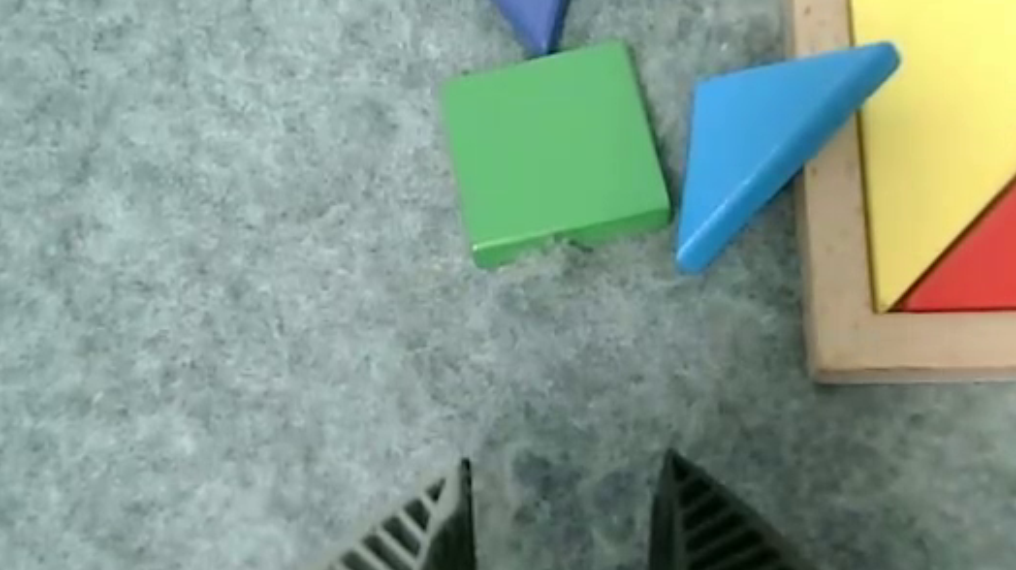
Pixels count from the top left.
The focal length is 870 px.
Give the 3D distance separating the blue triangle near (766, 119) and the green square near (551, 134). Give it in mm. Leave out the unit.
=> 37
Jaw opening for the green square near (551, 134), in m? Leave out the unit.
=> 0.034
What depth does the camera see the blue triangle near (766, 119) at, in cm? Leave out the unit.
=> 14.8
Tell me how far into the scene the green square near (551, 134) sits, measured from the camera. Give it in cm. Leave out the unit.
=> 15.5
